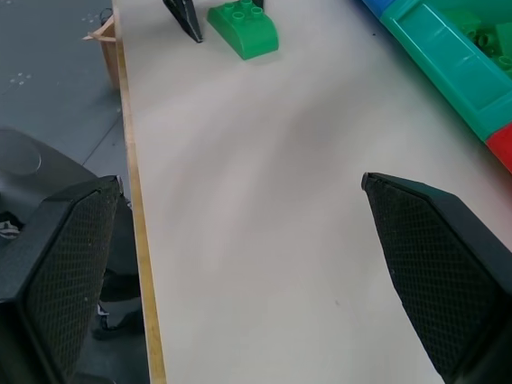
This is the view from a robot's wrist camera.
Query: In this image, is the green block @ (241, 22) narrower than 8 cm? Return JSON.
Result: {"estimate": true}
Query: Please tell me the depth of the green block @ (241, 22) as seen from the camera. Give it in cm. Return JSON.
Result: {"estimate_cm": 25.9}
